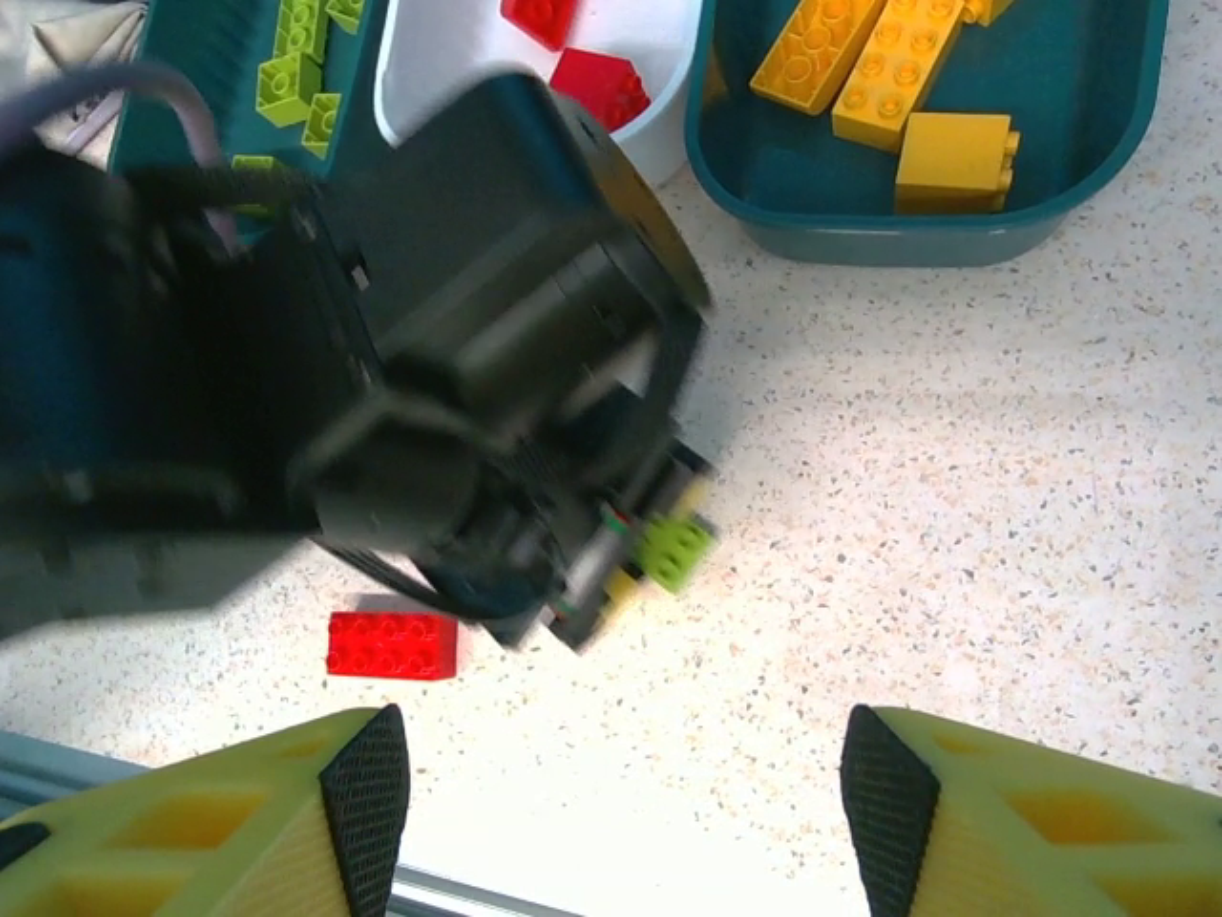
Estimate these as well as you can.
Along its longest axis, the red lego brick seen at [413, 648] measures 65 mm.
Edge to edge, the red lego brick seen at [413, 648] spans 30 mm.
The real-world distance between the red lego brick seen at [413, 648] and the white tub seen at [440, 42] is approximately 317 mm.
